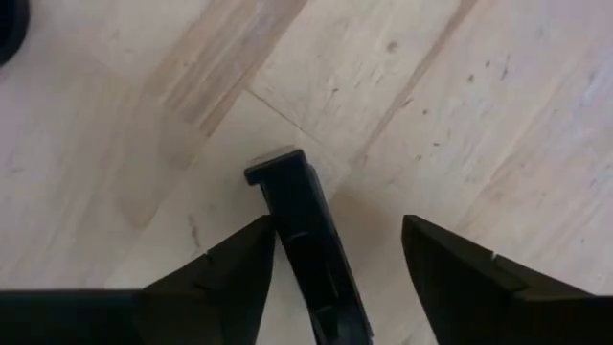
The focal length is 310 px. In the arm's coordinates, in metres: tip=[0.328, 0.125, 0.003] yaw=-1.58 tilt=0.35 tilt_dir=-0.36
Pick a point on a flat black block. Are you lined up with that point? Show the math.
Flat black block: at (311, 260)
Spot straight below the gripper: (337, 226)
Gap right in the picture ≈ -0.010 m
Gap up in the picture ≈ -0.009 m
Picture right, in the arm's axes = (cos(yaw), sin(yaw)) = (cos(-1.58), sin(-1.58)) = (-0.009, -1.000)
Picture up, in the arm's axes = (-sin(yaw), cos(yaw)) = (1.000, -0.009)
Move = gap right · picture right + gap up · picture up = -0.010 · (-0.009, -1.000) + (-0.009) · (1.000, -0.009) = (-0.009, 0.010) m
New position = tip + move = (0.328, 0.125) + (-0.009, 0.010) = (0.319, 0.135) m
Length of the move = √((-0.009)² + 0.010²) = 0.013 m
Lined up (within 0.02 m)? 0.013 < 0.02, so yes
